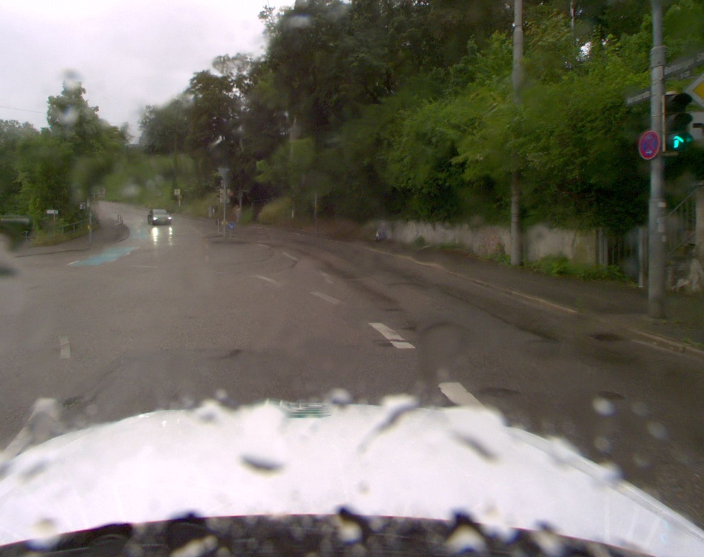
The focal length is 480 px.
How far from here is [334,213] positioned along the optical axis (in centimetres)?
3536

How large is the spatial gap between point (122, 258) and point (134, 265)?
3.47 m

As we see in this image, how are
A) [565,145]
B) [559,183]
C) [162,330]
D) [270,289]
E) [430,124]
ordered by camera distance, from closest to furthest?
[162,330] → [270,289] → [565,145] → [559,183] → [430,124]

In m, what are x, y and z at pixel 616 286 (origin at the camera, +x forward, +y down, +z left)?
(10.69, 0.08, -5.23)

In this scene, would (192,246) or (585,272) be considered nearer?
(585,272)

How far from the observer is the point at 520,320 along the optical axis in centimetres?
821

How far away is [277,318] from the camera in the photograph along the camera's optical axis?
7.69 meters

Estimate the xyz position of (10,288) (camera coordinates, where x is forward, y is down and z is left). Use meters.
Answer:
(11.52, 0.31, 8.85)

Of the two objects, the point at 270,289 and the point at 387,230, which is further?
the point at 387,230

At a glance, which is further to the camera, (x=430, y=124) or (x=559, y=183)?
(x=430, y=124)

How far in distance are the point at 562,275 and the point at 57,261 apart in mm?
18218

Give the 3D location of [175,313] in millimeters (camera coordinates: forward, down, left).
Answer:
(8198, 607, 3098)

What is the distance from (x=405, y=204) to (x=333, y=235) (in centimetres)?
850

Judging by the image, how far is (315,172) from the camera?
36.9 meters

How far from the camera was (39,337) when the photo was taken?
647 centimetres

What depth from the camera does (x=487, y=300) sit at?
987cm

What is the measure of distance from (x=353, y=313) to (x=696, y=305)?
5.51m

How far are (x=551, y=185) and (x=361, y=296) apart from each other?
5950 mm

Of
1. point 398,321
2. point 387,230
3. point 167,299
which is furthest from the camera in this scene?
point 387,230

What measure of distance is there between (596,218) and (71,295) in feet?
40.0

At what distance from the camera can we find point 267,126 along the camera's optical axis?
50.6 metres

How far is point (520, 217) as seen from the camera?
14.7 meters

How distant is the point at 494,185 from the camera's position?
16084 millimetres
